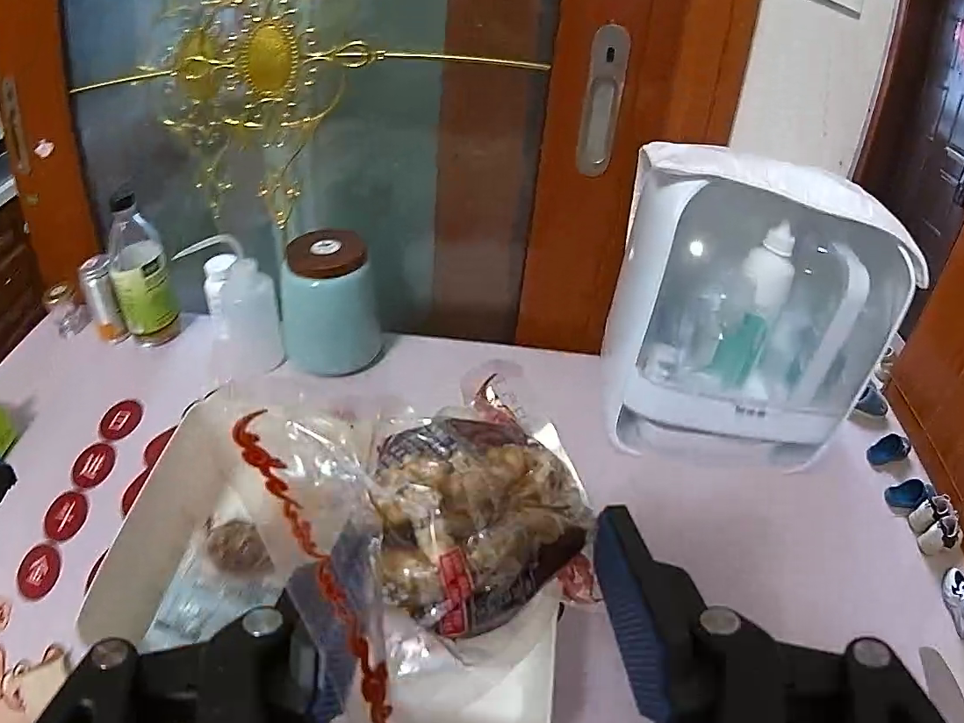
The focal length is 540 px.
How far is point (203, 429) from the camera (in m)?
0.420
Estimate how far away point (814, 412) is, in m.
0.438
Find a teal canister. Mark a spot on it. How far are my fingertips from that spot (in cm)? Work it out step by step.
Where the fingertips would meet: pixel (493, 525), depth ≈ 12.9 cm
Teal canister: pixel (328, 290), depth ≈ 51.1 cm
Forward = object depth - fingertip depth = 51.1 - 12.9 = 38.2 cm
Right of the fingertips ≈ -15.9 cm
Down from the fingertips ≈ -12.3 cm
Straight-line distance = √(forward² + right² + down²) = √(38.2² + (-15.9)² + (-12.3)²) = 43.2 cm
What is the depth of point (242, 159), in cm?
54.6
